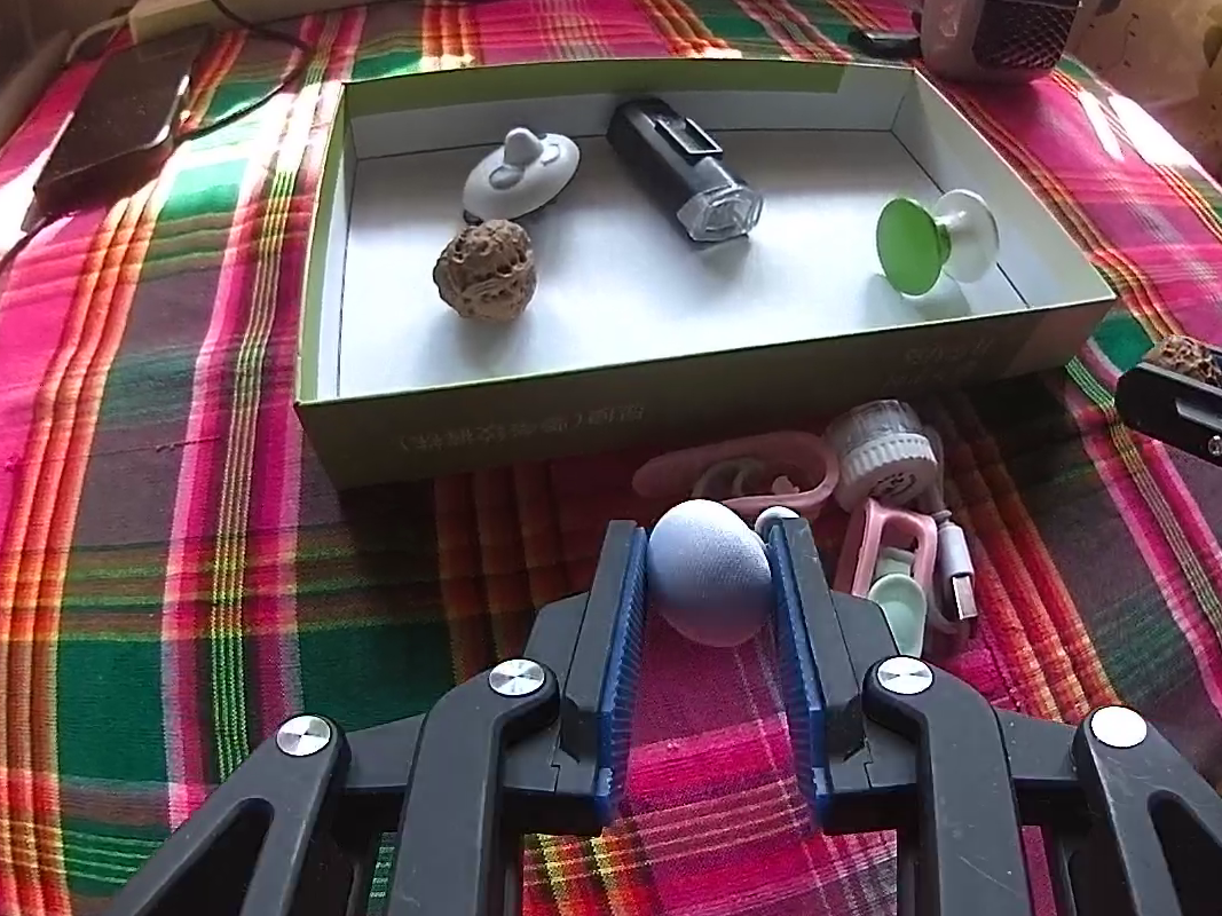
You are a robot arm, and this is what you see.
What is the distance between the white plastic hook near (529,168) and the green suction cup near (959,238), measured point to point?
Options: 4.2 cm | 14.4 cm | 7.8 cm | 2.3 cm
14.4 cm
